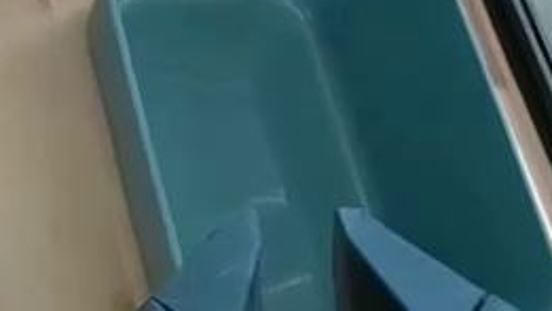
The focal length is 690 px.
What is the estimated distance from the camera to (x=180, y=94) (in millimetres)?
297

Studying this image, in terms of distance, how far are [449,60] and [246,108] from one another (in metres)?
0.091

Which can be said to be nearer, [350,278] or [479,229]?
[350,278]

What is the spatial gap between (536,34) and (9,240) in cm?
33.6

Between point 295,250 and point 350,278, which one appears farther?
point 295,250

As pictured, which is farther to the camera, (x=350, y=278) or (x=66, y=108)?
(x=66, y=108)

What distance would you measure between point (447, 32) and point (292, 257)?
0.384 feet

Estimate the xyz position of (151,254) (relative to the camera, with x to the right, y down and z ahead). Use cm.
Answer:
(-4.6, 3.6, 24.9)

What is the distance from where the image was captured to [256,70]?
1.052ft

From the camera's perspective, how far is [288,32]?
1.104 feet

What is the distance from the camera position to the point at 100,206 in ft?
0.867

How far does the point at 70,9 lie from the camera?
28.3cm

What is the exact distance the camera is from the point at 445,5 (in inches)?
11.62

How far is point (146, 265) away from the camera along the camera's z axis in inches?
10.27

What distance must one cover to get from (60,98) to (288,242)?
0.374 ft

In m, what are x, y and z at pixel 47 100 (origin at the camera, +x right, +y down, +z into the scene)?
(-0.090, -0.022, 0.265)

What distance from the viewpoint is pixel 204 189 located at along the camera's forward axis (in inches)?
11.34

